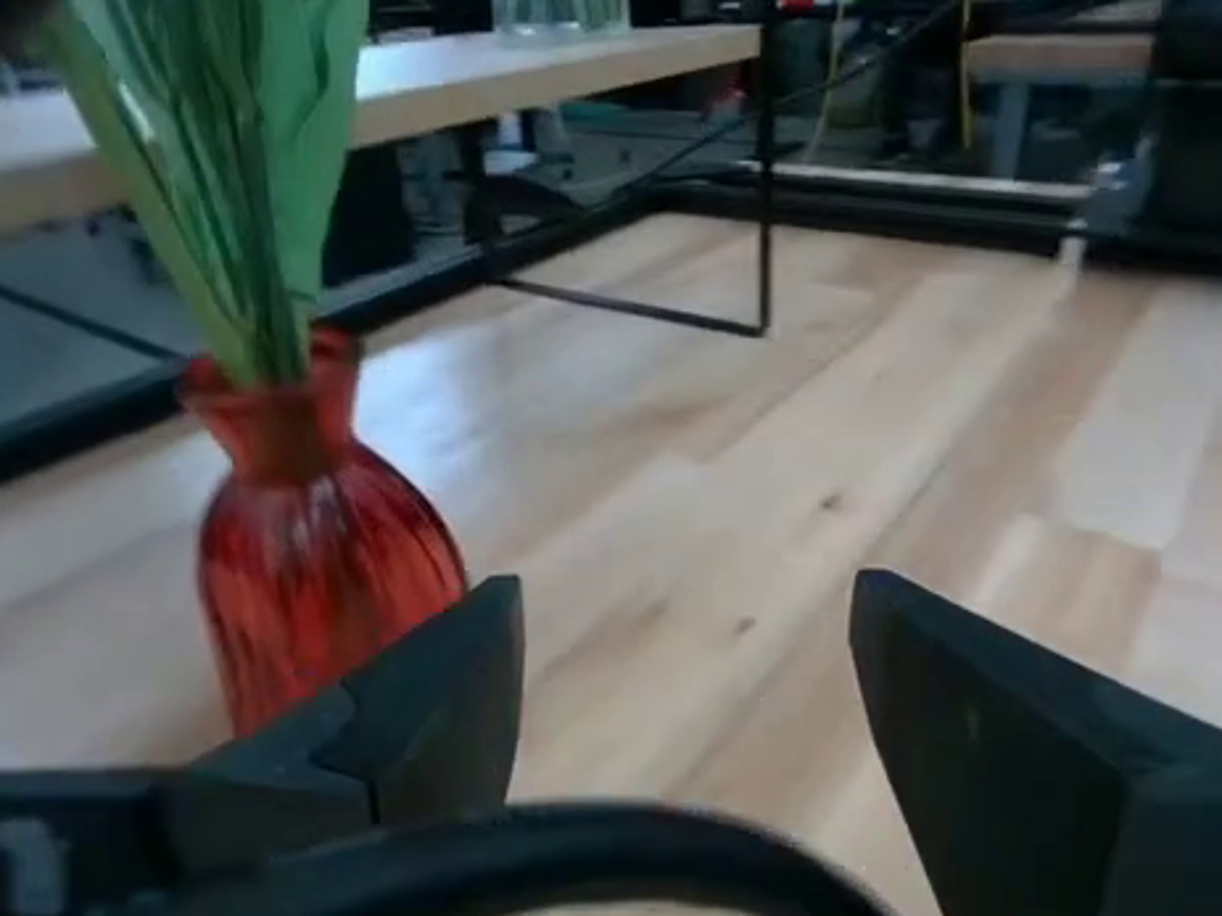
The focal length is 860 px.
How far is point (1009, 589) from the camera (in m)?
0.263
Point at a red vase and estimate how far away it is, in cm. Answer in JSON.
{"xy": [328, 560], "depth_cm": 17.4}
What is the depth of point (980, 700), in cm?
7.5
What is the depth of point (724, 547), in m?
0.292
